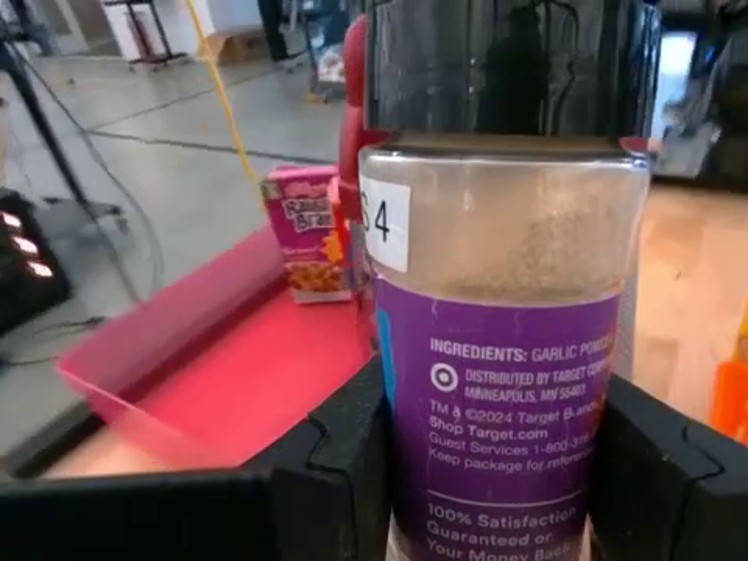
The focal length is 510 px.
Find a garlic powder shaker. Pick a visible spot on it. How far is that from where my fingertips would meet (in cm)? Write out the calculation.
Where the fingertips would meet: pixel (482, 374), depth ≈ 11.0 cm
Garlic powder shaker: pixel (502, 296), depth ≈ 6.4 cm
Ahead = object depth − fingertip depth = 6.4 − 11.0 = -4.6 cm
Right of the fingertips ≈ -0.2 cm
Down from the fingertips ≈ -1.8 cm
Total distance = √(ahead² + right² + down²) = √((-4.6)² + (-0.2)² + (-1.8)²) = 4.9 cm
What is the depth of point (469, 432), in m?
0.07
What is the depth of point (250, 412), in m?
0.36
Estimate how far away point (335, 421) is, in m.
0.07
